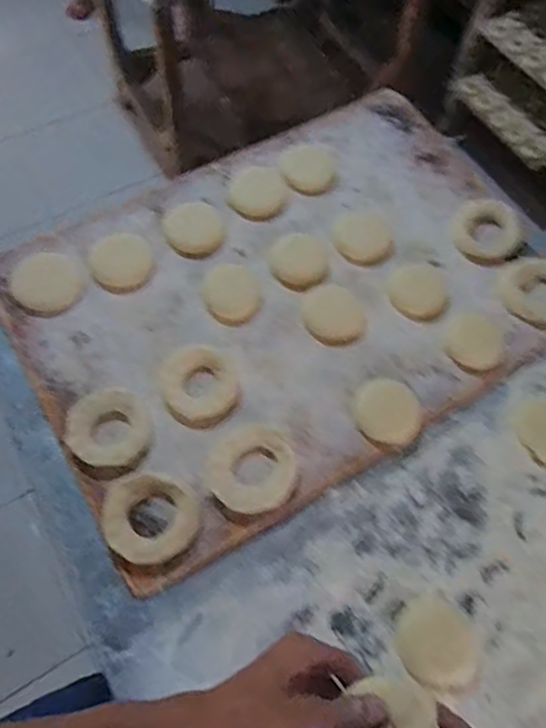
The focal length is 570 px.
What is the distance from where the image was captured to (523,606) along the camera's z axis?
521 mm

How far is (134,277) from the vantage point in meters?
0.678

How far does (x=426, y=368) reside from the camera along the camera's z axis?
2.048 feet

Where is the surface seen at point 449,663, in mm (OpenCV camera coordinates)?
(154, 260, 497)

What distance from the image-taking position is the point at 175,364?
2.003 feet

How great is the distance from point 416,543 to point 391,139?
1.744 ft

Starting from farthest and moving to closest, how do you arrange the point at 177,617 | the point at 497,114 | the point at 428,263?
the point at 497,114 → the point at 428,263 → the point at 177,617

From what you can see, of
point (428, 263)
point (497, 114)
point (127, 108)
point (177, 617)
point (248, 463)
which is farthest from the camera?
point (127, 108)

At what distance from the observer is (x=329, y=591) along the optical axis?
1.734 ft

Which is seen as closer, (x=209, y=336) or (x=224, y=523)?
(x=224, y=523)

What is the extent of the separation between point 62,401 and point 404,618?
39.1 centimetres

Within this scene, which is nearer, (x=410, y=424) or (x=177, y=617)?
(x=177, y=617)

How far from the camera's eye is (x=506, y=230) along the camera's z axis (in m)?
0.702

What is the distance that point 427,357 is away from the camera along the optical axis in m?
0.631

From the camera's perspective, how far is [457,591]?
0.527 metres

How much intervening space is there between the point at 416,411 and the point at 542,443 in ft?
0.433

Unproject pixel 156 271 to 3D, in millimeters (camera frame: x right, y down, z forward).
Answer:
(-133, -106, 665)

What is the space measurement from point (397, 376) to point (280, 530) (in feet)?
0.672

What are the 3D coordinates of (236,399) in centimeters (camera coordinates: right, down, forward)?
(-3.7, 3.7, 59.8)

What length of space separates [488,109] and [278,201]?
1493 millimetres

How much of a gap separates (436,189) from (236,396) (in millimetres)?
380

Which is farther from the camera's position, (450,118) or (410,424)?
(450,118)

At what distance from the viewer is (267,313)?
2.105 ft
